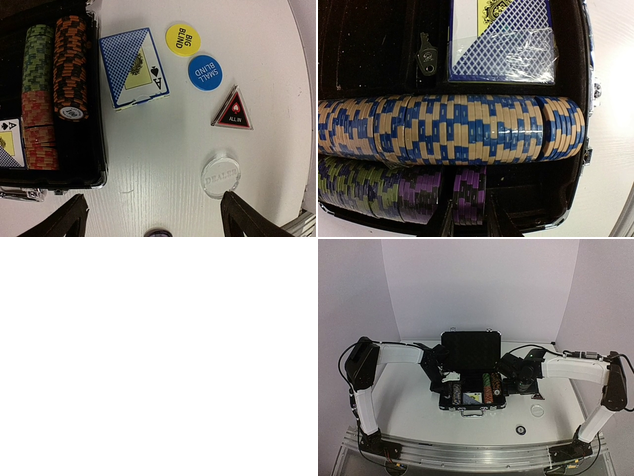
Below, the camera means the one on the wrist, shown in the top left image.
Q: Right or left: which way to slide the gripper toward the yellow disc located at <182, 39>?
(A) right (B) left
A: A
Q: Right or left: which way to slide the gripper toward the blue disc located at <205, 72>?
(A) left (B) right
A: B
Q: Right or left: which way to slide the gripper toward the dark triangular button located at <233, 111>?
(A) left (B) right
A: B
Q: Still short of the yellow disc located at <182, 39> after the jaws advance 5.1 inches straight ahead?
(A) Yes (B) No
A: A
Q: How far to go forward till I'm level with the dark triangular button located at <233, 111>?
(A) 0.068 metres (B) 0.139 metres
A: B
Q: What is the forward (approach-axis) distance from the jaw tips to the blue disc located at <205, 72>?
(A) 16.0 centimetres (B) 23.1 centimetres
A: A
